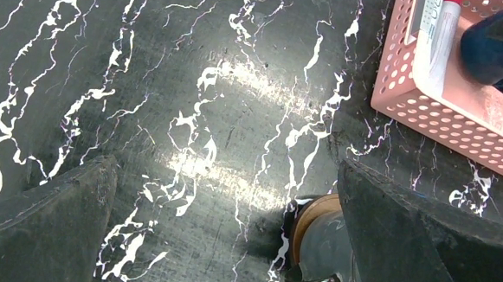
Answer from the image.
How far does the dark blue mug at (499, 62) sit from the gripper fingertips?
43.9 centimetres
